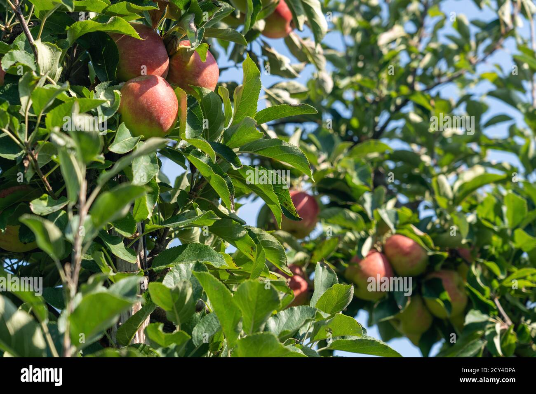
How much length does the green leaf located at (364, 347) have in centimetres?
8.3 cm
Would you say the red apple located at (148, 106) is wider than 11 cm?
no
Tell me how far into the scene the red apple located at (148, 106) sits, measured from the camera. (in centimetres)
105.8 cm
What is the distance between the camera and the green leaf located at (364, 347) in centimetres?
101.3 cm
Estimate the distance that separates the red apple located at (148, 106) and the green leaf located at (364, 347). (in centimetres)
38.3 cm
